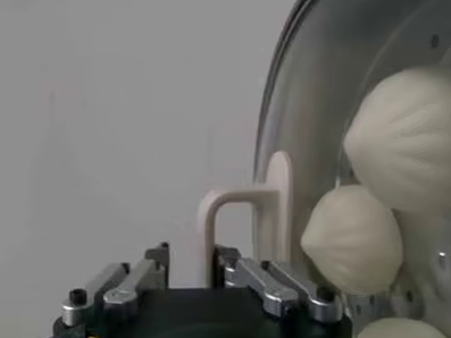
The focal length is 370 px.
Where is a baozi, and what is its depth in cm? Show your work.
Location: (420, 141)
Edge pixels: (420, 67), (420, 211)
Size in pixels = 211 - 67 = 144 px
True size ≈ 7.3 cm
Distance from the camera = focal length · true size / size in pixels = 370 · 7.3 / 144 = 18.8 cm
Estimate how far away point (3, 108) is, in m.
0.51
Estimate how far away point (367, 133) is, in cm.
19.5
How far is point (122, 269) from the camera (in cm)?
19.2
